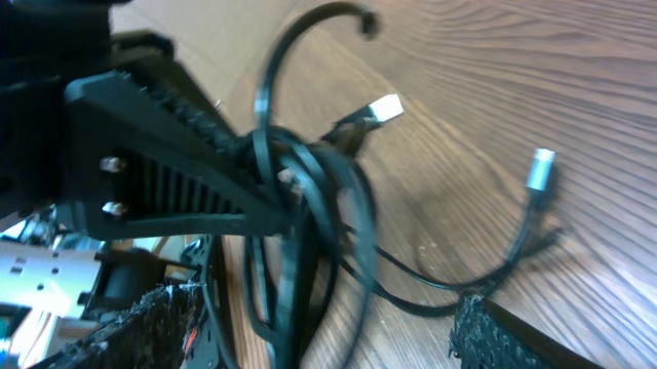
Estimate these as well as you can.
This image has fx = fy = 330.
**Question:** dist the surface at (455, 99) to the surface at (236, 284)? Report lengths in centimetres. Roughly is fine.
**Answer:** 37 centimeters

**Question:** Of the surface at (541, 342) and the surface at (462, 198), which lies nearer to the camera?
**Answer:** the surface at (541, 342)

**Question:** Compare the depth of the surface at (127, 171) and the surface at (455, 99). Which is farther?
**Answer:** the surface at (455, 99)

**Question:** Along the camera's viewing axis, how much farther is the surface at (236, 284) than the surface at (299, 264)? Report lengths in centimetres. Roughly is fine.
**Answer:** 39 centimeters

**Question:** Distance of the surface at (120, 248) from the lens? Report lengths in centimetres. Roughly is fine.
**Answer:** 39 centimeters

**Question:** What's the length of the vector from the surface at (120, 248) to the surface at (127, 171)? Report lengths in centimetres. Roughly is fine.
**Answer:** 33 centimeters

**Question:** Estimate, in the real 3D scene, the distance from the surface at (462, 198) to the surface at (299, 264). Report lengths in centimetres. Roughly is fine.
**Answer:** 23 centimeters

